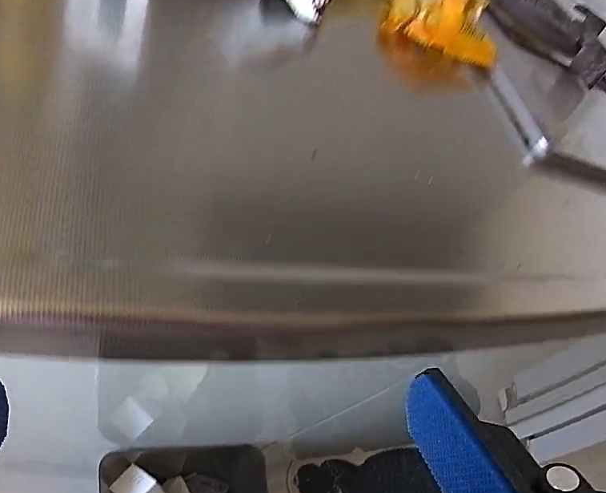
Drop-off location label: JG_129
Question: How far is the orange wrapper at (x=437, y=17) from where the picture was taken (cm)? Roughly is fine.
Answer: Roughly 28 centimeters.

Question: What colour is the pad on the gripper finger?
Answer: The pad is blue.

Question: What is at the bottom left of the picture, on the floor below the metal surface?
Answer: It is a dark open container with some pale pieces in it.

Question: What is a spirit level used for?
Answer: A spirit level is used to check whether a surface is perfectly horizontal or vertical.

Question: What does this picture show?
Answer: It shows a close view of a shiny metal surface with a few small items at its far edge, and a pale floor with a dark container below.

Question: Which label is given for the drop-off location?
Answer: The drop-off location label is JG_129.

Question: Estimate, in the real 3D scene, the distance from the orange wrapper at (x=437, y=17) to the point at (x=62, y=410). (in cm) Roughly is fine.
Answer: About 40 centimeters, straight-line.

